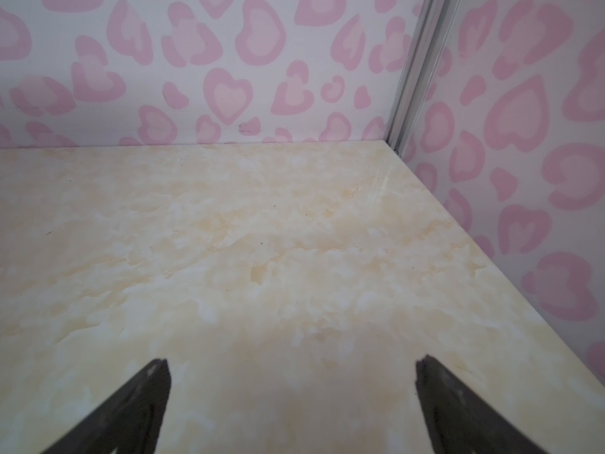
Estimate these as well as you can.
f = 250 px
Question: depth from camera for the point at column 411, row 160
Answer: I'd say 47.1 centimetres.

Question: Are the camera and the point at column 393, row 91 separated by more than 100 centimetres?
Answer: No

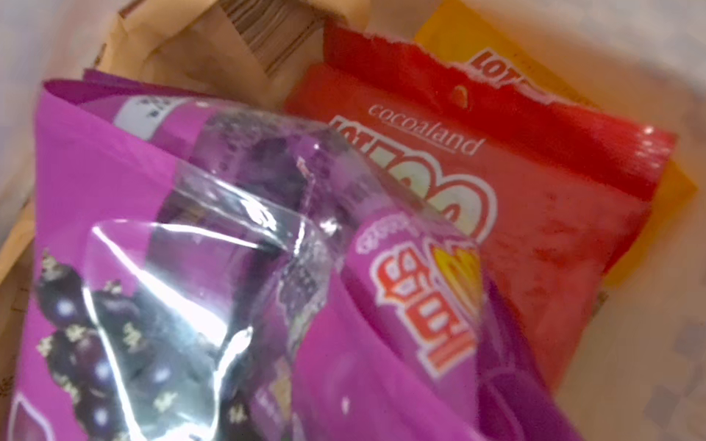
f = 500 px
Question: depth from camera for the point at column 24, row 269
Answer: I'd say 14.9 centimetres.

Question: Are the camera and the point at column 244, row 258 separated by more than 21 centimetres?
Answer: No

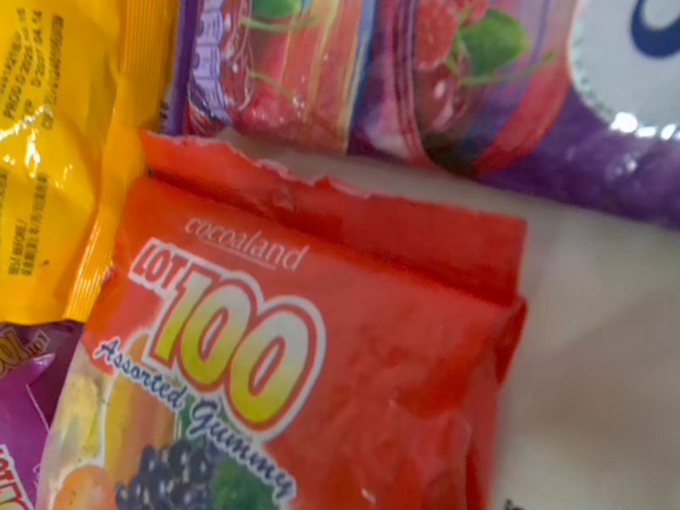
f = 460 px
Question: depth from camera for the point at column 358, row 280
Answer: I'd say 10.4 centimetres.

Question: Are the camera and the point at column 96, row 4 separated by more than 20 centimetres?
Answer: No

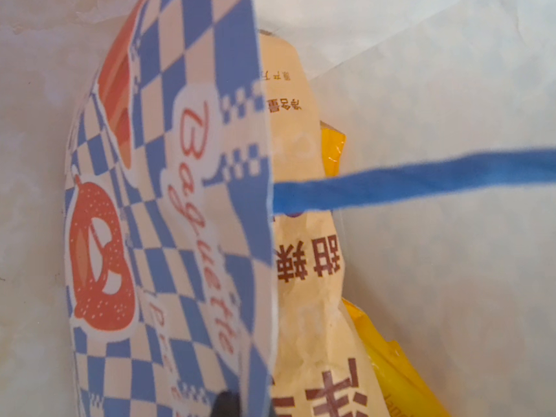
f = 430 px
Question: depth from camera for the point at column 196, row 133
Answer: I'd say 8.4 centimetres.

Question: Are the camera and the point at column 275, row 386 separated by more than 10 centimetres?
Answer: Yes

